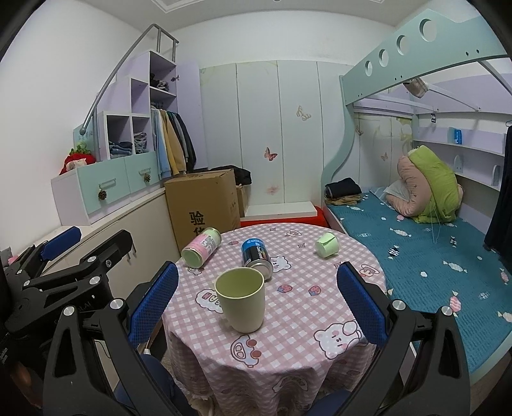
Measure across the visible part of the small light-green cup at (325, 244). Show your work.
Real size ≈ 6.2 cm
Edge pixels: (322, 234), (330, 256)
Apparent size = sqrt((330 - 322)^2 + (256 - 234)^2) = 23 px
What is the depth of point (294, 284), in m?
0.422
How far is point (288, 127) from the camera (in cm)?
176.2
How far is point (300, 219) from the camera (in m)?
1.666
